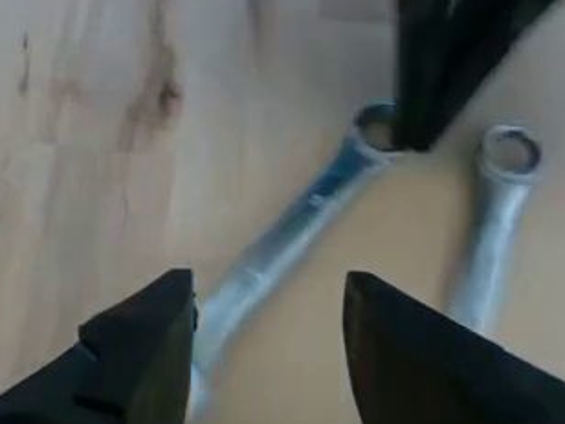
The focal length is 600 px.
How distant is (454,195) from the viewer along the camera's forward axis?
186 millimetres

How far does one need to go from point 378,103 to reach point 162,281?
0.118 metres

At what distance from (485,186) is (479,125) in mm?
23

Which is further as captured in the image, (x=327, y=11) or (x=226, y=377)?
(x=327, y=11)

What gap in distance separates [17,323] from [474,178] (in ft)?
0.458

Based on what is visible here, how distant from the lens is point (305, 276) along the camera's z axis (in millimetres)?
169

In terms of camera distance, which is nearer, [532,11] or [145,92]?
[532,11]

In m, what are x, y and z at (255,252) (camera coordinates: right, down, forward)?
(-0.008, 0.011, 0.170)

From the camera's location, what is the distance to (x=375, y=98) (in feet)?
0.646

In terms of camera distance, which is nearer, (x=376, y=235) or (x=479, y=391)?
(x=479, y=391)

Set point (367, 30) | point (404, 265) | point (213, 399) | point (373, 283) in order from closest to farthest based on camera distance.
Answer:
point (373, 283), point (213, 399), point (404, 265), point (367, 30)

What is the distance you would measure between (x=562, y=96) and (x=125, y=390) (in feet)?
0.613

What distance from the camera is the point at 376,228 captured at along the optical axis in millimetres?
178

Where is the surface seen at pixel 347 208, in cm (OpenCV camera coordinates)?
(1.8, -0.1, 18.0)

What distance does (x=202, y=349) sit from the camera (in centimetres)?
15.7

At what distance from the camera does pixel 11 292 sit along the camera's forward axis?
0.511 ft

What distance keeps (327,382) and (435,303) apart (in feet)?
0.124

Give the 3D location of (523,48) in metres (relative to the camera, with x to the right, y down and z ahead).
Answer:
(0.081, -0.055, 0.213)

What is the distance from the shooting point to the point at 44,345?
151 millimetres

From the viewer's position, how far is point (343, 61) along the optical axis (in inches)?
7.93

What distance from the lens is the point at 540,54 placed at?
21.2cm

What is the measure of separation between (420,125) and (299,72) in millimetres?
43

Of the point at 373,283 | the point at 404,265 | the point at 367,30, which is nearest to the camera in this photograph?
the point at 373,283
